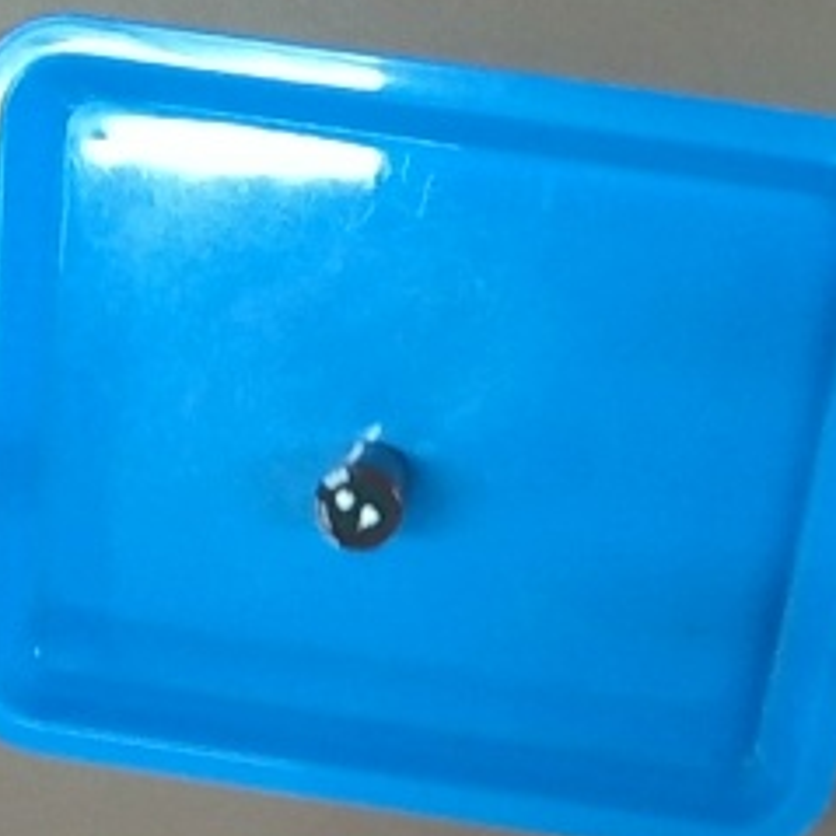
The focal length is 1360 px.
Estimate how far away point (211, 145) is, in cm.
47.8
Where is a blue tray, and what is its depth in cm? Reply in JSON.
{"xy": [620, 323], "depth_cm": 48.7}
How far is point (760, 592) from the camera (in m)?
0.511
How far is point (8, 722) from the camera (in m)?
0.514
